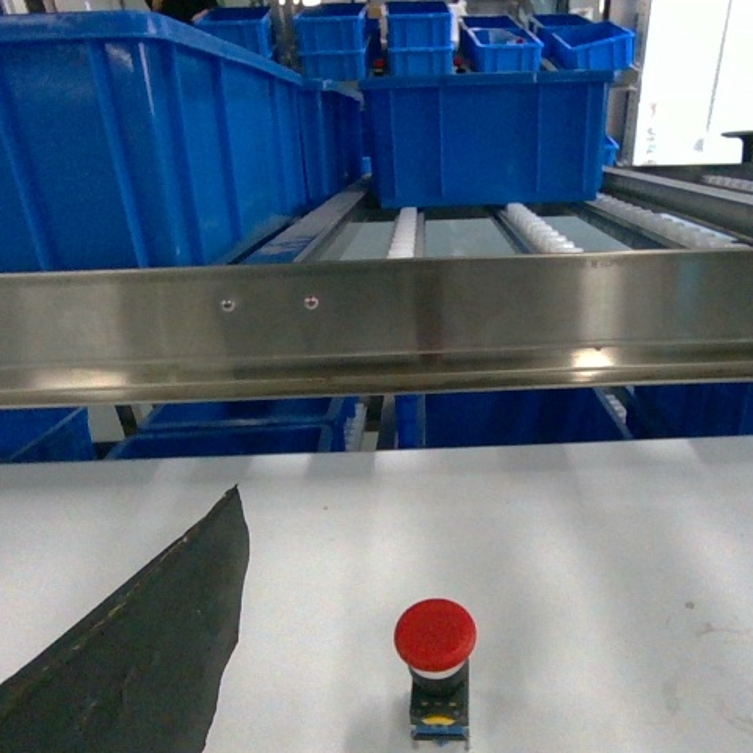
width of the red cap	3.7 centimeters
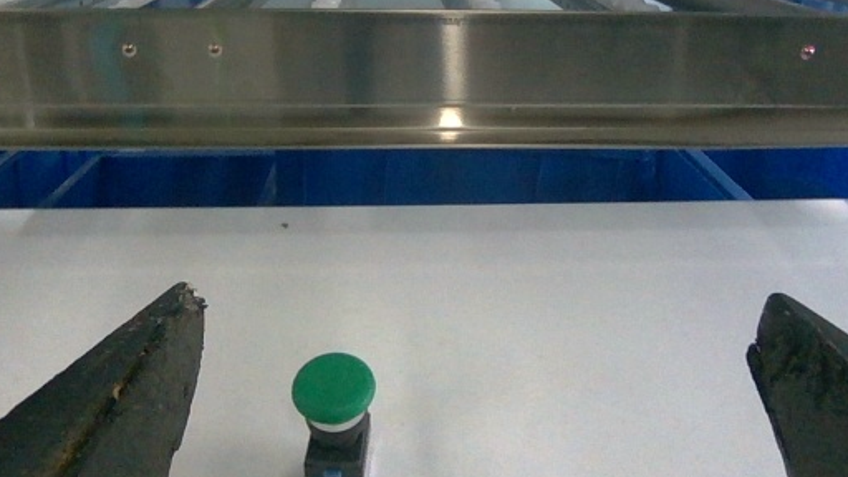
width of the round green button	3.7 centimeters
